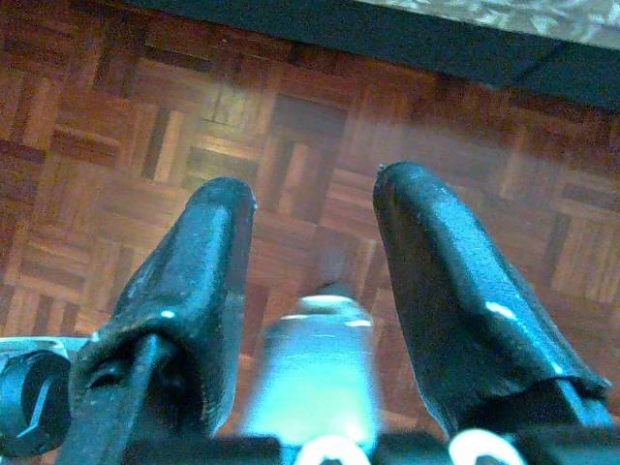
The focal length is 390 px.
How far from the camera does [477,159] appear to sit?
0.679 m

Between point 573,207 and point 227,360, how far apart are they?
77.1cm

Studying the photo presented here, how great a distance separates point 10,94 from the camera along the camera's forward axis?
76.0 centimetres

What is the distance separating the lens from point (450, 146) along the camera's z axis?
682 mm

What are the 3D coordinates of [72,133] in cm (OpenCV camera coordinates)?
(-46.1, -18.5, 75.1)

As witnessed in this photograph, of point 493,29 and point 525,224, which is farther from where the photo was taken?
point 525,224

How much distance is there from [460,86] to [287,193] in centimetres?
35.5

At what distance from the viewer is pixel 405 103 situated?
2.251 feet

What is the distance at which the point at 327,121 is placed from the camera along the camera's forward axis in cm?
70.2

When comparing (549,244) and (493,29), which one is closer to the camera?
(493,29)

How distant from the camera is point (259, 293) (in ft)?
2.361

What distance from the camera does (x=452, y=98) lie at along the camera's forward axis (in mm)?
677

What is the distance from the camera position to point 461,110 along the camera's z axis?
0.677m

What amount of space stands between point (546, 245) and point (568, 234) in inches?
1.57

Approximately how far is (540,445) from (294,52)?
29.18 inches

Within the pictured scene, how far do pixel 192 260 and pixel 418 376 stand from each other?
0.155ft

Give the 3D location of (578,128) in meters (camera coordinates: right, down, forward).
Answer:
(0.458, -0.171, 0.663)

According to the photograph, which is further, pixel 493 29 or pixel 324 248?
pixel 324 248

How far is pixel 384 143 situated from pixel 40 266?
70.8 centimetres

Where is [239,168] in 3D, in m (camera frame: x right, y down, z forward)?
(-0.130, -0.112, 0.721)

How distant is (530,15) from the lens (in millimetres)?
464
